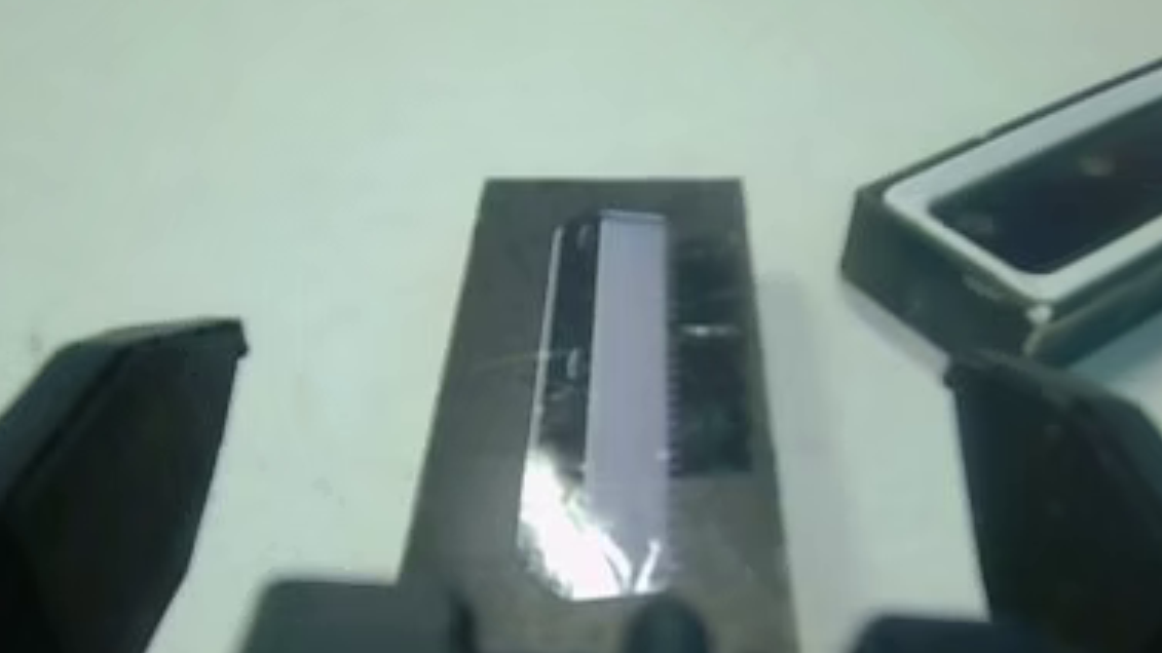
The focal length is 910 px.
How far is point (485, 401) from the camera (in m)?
0.143
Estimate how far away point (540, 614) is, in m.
0.116
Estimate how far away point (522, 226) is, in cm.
17.6
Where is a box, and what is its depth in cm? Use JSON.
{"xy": [602, 469], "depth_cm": 13.3}
